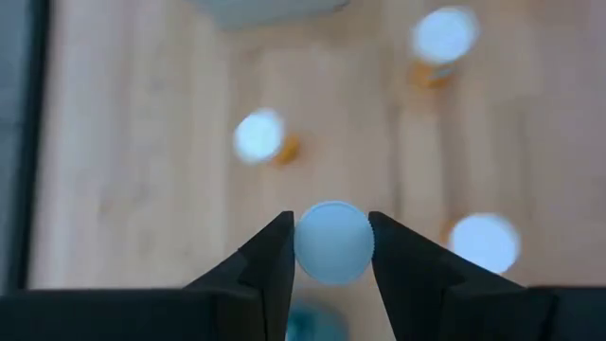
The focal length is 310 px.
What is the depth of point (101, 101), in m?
0.422
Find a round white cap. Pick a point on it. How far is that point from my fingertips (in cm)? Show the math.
Where the fingertips would meet: at (333, 226), depth ≈ 11.0 cm
Round white cap: at (259, 131), depth ≈ 28.3 cm
Forward = object depth − fingertip depth = 28.3 − 11.0 = 17.3 cm
Right of the fingertips ≈ -5.2 cm
Down from the fingertips ≈ -5.8 cm
Total distance = √(forward² + right² + down²) = √(17.3² + (-5.2)² + (-5.8)²) = 19.0 cm
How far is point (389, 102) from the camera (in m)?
0.321
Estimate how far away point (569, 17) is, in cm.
28.7
